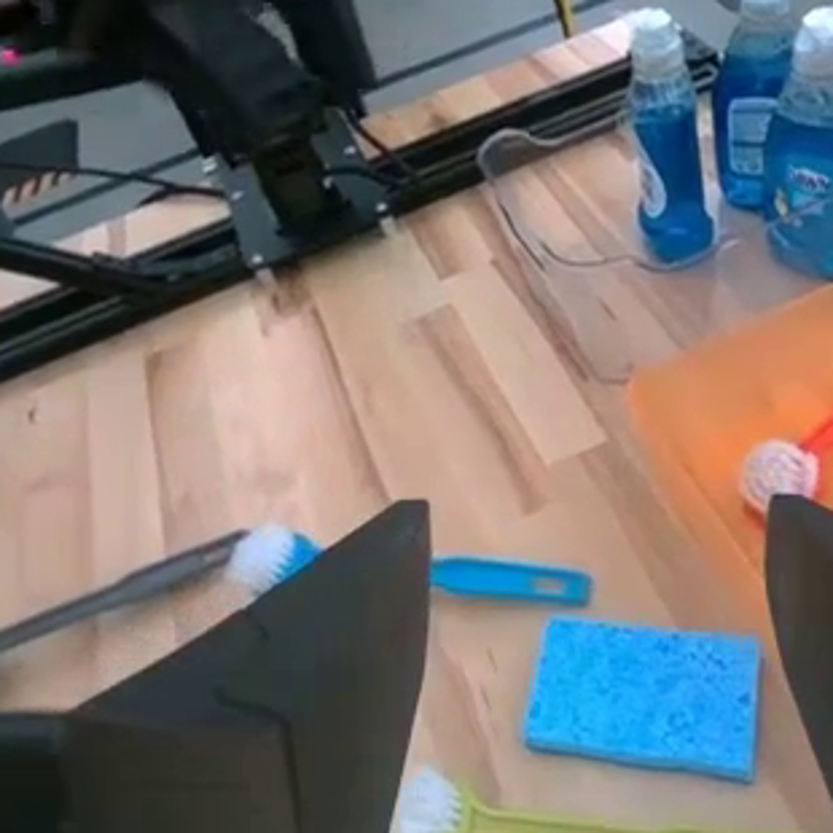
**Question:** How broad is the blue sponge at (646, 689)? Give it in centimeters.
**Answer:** About 6.1 cm across.

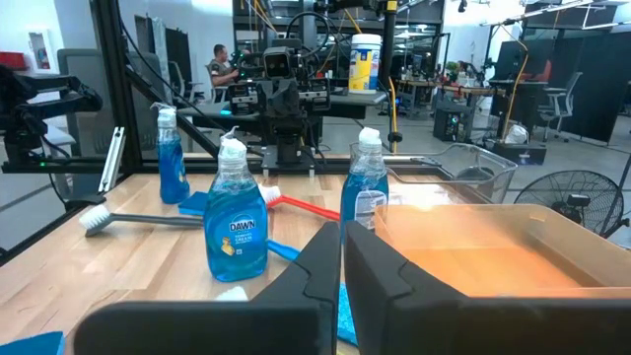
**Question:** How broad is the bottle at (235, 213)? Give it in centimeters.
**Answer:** About 6.5 cm across.

